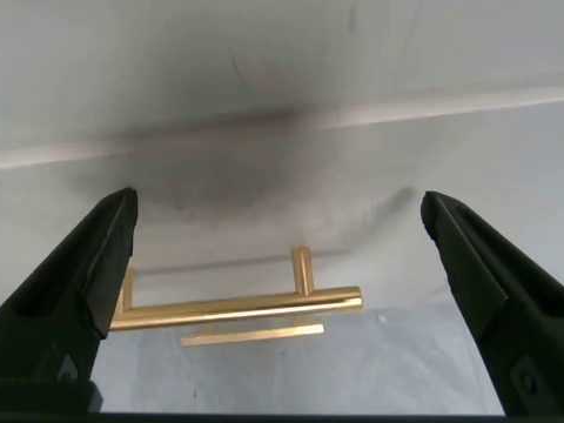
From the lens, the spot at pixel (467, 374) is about 600 mm away.
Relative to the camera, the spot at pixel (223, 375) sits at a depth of 612 mm.
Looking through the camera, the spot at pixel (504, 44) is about 117 mm away.
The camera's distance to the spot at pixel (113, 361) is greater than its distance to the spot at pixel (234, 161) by 484 mm.
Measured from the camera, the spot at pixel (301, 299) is 201 mm away.
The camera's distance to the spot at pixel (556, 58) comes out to 120 mm.
